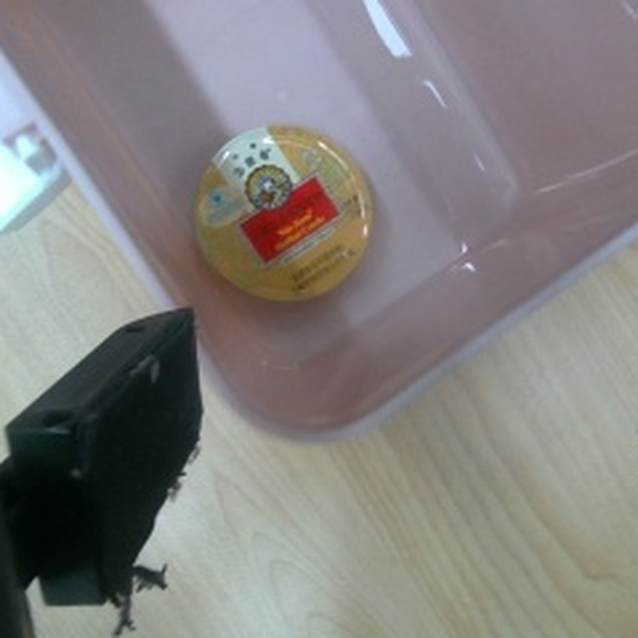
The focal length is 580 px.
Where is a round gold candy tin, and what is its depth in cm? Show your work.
Location: (283, 198)
Opposite edges: (195, 212), (370, 212)
Span in pixels = 370 - 195 = 175 px
True span ≈ 6.9 cm
Depth = focal length × true span / span in pixels = 580 × 6.9 / 175 = 22.9 cm
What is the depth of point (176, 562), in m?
0.248
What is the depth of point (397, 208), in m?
0.259
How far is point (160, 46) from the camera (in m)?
0.239
